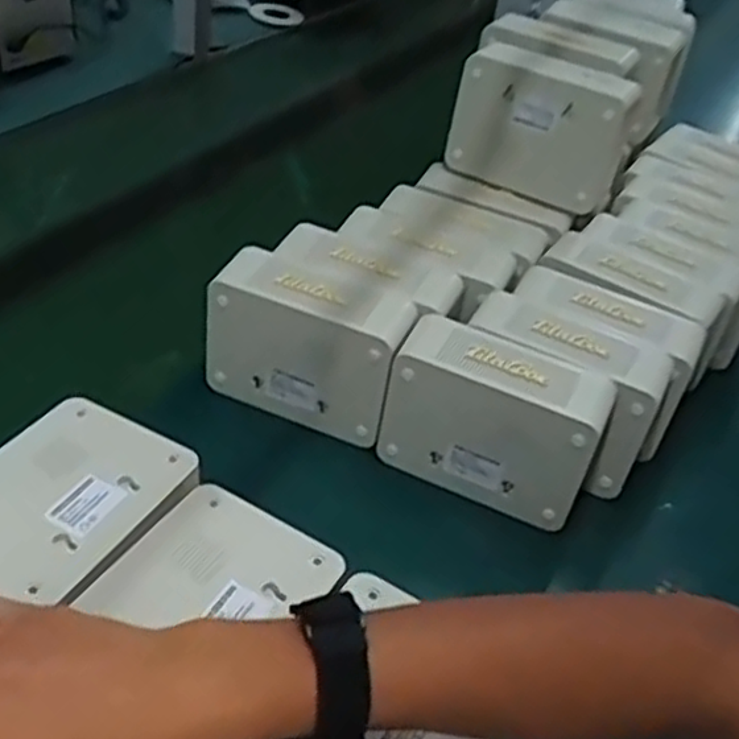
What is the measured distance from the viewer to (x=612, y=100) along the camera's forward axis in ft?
2.201

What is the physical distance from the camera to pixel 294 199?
0.933 meters

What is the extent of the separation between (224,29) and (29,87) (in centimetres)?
39.6

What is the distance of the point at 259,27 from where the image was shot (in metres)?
1.312

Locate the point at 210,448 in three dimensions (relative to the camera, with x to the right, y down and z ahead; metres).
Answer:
(-0.129, 0.064, 0.700)

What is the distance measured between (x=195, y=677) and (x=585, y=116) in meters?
0.526

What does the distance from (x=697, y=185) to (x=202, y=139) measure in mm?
631

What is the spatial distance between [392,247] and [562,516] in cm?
22.7

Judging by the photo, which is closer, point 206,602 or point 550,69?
point 206,602

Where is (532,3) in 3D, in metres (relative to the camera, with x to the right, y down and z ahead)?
(0.174, -0.391, 0.926)

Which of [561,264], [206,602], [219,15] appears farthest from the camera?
[219,15]

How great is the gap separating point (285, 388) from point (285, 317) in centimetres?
6.2

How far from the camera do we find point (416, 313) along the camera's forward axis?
0.592 m

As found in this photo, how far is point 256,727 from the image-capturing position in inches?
13.31

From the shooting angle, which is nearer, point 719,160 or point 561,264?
point 561,264

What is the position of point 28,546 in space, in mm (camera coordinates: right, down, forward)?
(-180, 94, 456)

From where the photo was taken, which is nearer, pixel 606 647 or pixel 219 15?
pixel 606 647

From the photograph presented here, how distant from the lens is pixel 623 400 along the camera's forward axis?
567 mm

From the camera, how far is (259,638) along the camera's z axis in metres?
0.358

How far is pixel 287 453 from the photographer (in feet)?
2.244

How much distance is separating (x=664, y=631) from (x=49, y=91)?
954mm

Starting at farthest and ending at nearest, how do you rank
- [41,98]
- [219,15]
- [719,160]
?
[219,15] > [41,98] > [719,160]

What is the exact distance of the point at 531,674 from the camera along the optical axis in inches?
14.36
